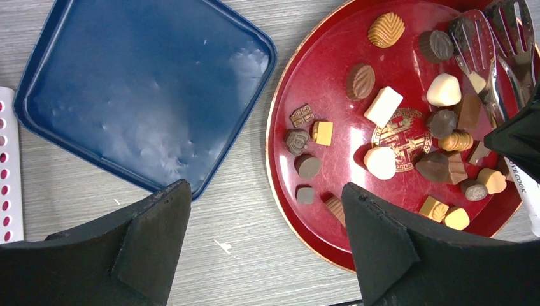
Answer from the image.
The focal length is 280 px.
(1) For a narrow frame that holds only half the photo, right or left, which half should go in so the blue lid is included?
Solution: left
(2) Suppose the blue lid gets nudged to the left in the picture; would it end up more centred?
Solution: no
